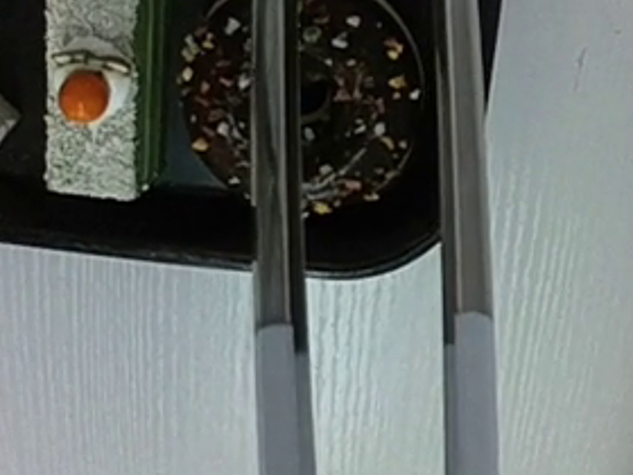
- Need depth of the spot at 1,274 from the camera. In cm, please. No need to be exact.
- 26 centimetres
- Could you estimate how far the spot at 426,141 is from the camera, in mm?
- 227 millimetres
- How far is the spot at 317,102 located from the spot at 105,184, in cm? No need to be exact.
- 6 centimetres
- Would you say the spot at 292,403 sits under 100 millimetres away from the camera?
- Yes
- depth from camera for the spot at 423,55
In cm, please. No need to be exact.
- 22 centimetres
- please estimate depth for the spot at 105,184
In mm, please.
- 211 millimetres
